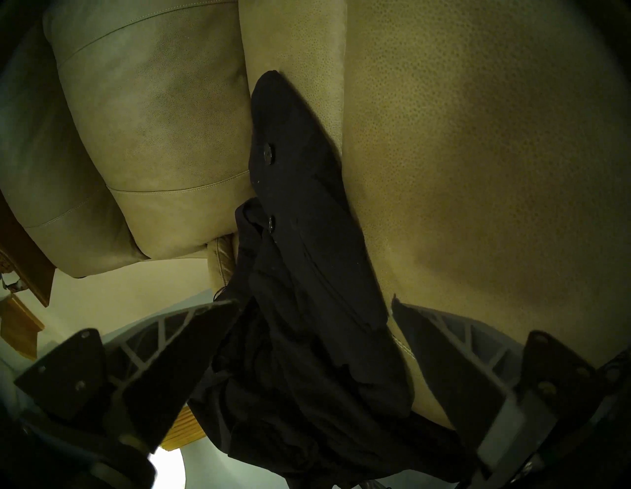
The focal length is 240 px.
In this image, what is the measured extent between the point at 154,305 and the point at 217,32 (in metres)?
1.541

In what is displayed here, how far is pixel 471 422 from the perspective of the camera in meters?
0.057

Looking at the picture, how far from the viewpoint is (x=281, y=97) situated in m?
0.214

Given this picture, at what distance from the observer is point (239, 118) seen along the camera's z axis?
16.12 inches

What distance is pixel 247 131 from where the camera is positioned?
0.430 metres

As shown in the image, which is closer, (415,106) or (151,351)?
(151,351)

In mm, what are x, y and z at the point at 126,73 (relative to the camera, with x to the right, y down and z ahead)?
(-276, -247, 289)

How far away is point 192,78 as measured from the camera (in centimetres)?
33.1

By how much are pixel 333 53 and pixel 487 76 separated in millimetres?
123

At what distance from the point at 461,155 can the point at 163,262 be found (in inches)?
57.11

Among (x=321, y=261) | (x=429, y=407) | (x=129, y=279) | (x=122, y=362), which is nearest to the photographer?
(x=122, y=362)

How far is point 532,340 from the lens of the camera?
0.049 m

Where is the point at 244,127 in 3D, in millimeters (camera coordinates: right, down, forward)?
(-123, -204, 423)

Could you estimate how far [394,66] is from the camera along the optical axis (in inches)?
4.22

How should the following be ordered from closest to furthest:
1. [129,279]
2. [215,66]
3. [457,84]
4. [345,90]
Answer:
[457,84] < [345,90] < [215,66] < [129,279]

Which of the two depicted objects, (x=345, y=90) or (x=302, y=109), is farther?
(x=302, y=109)

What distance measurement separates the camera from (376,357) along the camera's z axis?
0.211m

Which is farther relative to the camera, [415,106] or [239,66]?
[239,66]

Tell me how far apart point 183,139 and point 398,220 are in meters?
0.395

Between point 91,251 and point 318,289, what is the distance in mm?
617

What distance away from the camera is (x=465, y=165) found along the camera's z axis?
0.099 meters

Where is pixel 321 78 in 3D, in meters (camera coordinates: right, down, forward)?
(0.007, -0.128, 0.180)

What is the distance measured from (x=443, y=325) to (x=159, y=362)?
0.302 feet
